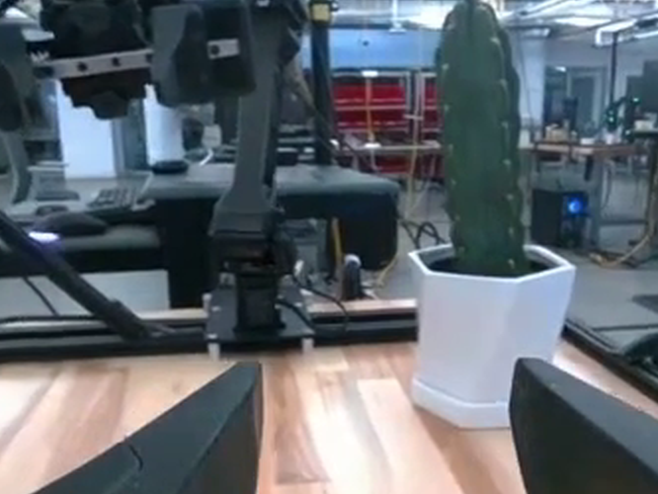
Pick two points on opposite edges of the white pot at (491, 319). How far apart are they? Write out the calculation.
Real size: about 13.1 cm
Edge pixels: (419, 336), (560, 336)
Size in pixels = 560 - 419 = 141 px
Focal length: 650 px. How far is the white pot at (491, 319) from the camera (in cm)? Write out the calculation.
Depth = focal length * real size / size in pixels = 650 * 13.1 / 141 = 60.4 cm
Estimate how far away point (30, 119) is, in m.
0.37
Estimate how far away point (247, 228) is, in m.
0.72
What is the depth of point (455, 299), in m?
0.58
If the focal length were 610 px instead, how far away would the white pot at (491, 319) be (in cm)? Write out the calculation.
Depth = focal length * real size / size in pixels = 610 * 13.1 / 141 = 56.7 cm
